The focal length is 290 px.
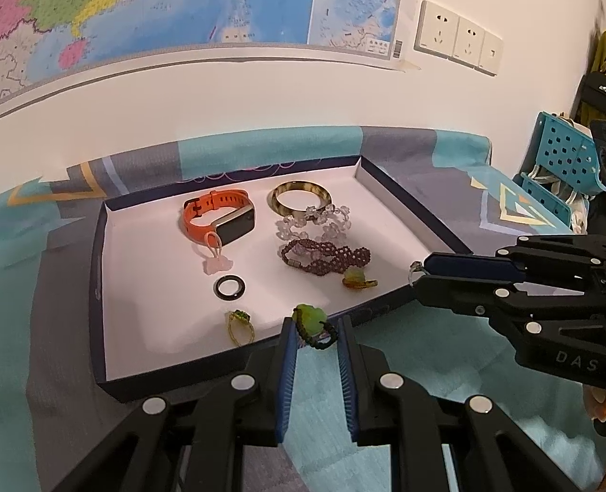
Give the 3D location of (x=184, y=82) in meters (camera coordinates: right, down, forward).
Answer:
(-0.133, -0.181, 0.271)

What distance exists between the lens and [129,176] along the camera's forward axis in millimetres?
288

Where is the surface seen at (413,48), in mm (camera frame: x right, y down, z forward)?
(164, -302, 350)

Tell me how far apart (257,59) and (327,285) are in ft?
0.872

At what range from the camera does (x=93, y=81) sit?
0.217 meters

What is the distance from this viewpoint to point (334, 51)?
0.317 meters

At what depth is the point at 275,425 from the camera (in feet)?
0.217

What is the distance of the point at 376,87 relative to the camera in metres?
0.375

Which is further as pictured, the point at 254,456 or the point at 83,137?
the point at 83,137

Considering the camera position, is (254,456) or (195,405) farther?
(254,456)

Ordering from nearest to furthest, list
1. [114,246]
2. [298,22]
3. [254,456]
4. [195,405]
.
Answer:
[195,405]
[254,456]
[114,246]
[298,22]

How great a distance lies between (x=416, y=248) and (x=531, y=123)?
730mm

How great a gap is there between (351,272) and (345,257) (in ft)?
0.056

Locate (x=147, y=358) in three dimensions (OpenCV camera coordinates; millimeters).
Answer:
(-101, 72, 161)

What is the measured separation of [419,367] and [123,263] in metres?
0.244

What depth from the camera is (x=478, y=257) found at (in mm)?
144

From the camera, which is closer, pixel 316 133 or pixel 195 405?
pixel 195 405

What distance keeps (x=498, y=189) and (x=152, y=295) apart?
0.511 metres

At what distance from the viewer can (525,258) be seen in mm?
133

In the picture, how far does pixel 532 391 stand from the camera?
15.7 cm

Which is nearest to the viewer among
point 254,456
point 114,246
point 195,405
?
point 195,405

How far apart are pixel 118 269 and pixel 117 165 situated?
0.455 ft

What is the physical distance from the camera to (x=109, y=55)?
20.8 cm
